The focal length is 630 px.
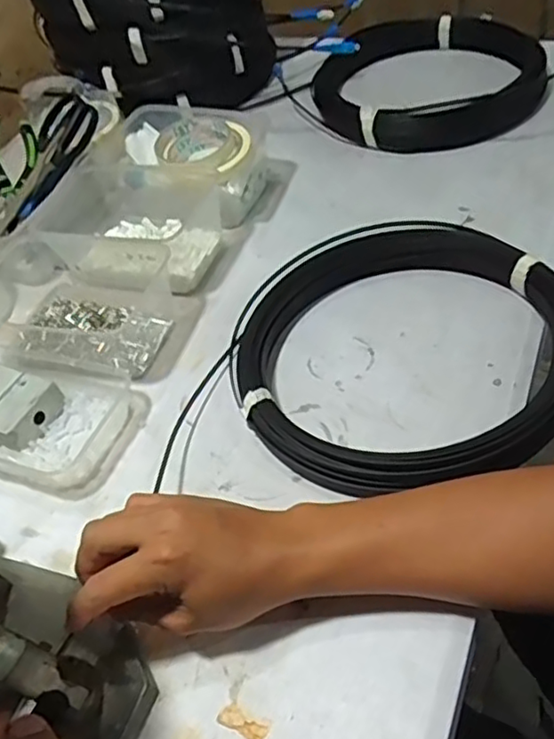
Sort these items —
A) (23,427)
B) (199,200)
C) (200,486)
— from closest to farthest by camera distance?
(200,486) → (23,427) → (199,200)

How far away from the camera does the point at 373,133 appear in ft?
2.526

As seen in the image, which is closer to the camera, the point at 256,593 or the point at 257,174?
the point at 256,593

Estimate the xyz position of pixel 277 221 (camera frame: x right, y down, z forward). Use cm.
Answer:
(0.4, -15.5, 72.1)

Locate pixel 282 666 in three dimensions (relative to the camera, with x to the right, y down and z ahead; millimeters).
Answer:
(3, 191, 383)

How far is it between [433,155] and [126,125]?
0.355 metres

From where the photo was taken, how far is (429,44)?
92.0cm

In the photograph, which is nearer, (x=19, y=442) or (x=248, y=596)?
(x=248, y=596)

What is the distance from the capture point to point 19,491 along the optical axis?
533 mm

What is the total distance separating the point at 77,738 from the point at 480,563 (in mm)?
263

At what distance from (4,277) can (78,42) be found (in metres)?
0.319

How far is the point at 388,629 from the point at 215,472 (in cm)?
19.4

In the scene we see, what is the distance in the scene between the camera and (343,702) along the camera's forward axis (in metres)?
0.354

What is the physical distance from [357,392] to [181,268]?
231 millimetres

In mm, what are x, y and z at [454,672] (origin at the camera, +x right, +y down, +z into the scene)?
(109, 186, 355)

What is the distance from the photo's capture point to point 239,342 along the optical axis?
57.2cm

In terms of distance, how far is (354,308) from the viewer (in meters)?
0.599

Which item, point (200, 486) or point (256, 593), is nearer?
point (256, 593)

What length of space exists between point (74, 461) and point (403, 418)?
27.0 cm

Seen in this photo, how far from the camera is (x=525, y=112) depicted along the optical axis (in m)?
0.721

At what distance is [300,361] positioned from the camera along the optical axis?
0.571 meters

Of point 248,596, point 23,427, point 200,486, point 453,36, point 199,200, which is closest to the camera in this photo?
point 248,596

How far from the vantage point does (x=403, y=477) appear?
17.02 inches
